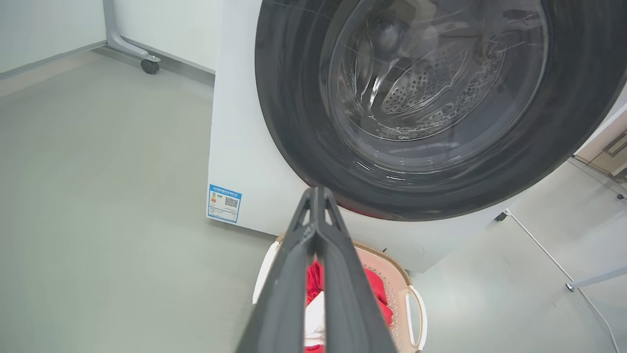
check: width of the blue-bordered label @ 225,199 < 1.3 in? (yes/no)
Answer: no
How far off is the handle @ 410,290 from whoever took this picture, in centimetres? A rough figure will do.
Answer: 48 cm
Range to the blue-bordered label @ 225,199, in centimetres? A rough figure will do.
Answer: 53 cm
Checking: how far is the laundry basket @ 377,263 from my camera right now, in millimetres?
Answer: 522 mm
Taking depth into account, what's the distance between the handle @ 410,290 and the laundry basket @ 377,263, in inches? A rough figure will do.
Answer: 3 in
